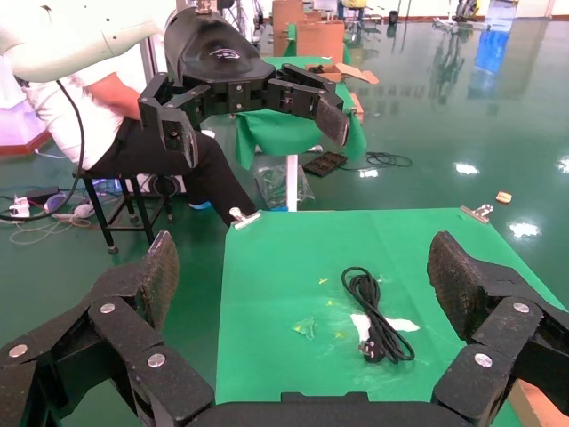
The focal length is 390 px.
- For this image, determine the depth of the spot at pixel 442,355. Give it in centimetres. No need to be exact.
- Approximately 61 cm.
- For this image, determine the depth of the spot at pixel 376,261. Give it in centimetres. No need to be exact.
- Approximately 81 cm.
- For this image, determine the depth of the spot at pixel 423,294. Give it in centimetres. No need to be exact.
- Approximately 72 cm.
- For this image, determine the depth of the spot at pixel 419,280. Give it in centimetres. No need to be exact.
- Approximately 75 cm.
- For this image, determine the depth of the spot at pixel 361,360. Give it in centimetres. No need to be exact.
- Approximately 61 cm.
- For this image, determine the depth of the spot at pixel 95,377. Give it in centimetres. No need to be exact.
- Approximately 9 cm.
